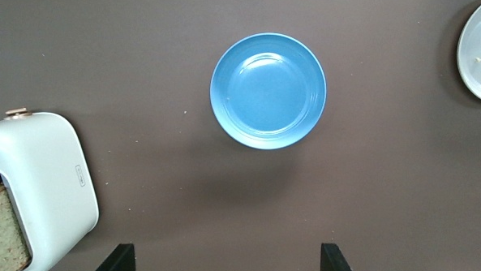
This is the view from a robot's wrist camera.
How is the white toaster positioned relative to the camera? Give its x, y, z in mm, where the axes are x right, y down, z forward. (-301, 29, 437)
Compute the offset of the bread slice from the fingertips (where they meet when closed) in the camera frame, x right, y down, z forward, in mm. (-300, 92, 237)
